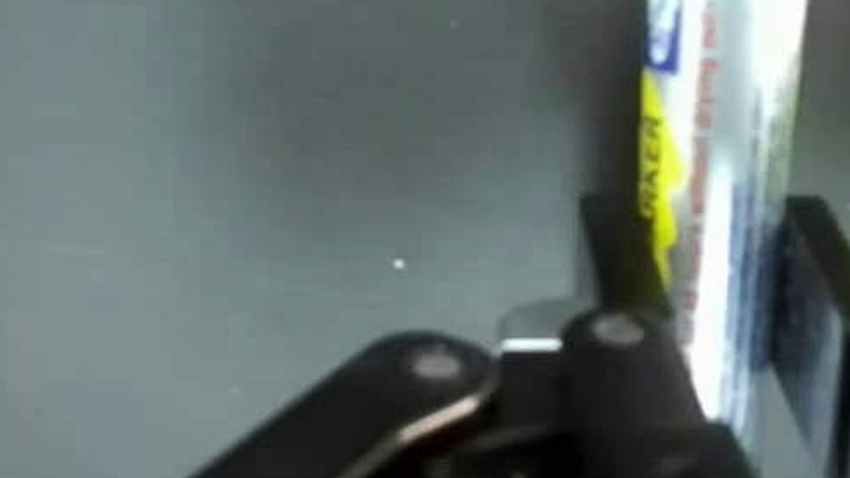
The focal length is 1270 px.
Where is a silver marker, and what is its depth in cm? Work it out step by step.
Location: (731, 80)
Opposite edges: (640, 147), (790, 159)
Size in the image = sqrt((790 - 640)**2 + (159 - 147)**2) = 150 px
Actual size ~ 1.9 cm
Depth = focal length * actual size / size in the image = 1270 * 1.9 / 150 = 16.1 cm
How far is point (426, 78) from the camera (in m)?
0.217
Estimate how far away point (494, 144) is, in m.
0.220
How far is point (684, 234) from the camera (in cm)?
16.2
